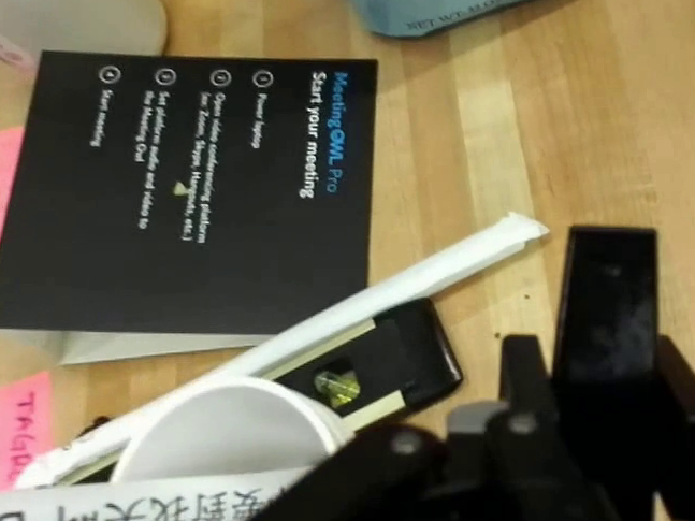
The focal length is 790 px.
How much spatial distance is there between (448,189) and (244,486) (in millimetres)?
179

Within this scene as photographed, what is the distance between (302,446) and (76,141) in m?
0.24

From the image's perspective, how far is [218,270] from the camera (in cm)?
38.0

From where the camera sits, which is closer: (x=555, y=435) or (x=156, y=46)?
(x=555, y=435)

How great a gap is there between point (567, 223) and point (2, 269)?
0.26 meters

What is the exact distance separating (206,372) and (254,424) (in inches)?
5.85

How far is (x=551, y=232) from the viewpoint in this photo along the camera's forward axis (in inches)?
13.47

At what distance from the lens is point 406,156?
1.292ft

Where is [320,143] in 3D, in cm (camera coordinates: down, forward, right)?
(-5.9, 40.6, -1.3)

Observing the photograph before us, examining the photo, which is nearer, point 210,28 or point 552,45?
point 552,45

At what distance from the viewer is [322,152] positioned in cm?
40.4

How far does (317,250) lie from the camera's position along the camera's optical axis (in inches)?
14.99

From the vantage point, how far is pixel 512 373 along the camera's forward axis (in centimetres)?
14.6

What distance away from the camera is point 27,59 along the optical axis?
1.480 ft

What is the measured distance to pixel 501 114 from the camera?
379mm

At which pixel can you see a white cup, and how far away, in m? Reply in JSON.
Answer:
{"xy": [194, 467], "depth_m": 0.261}

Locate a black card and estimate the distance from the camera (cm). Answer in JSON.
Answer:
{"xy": [186, 184], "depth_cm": 40.3}

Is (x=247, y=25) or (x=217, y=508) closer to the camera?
(x=217, y=508)

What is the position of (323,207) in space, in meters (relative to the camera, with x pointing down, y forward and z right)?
(-0.025, 0.390, -0.011)
